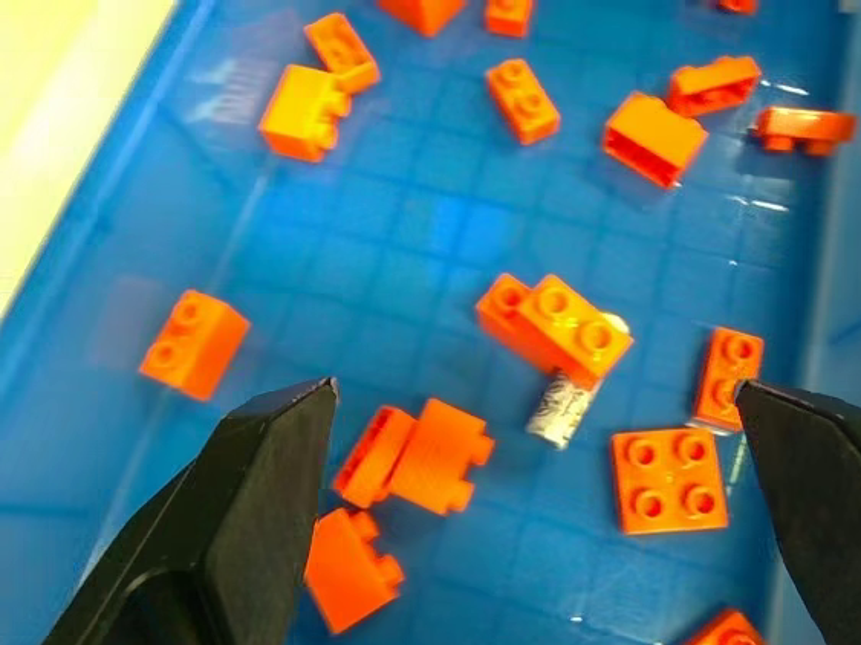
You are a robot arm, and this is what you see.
Q: Give me the width of the orange block located at (191, 352), please.
A: 23 mm
Q: What's the depth to the orange block located at (191, 352)?
A: 188 mm
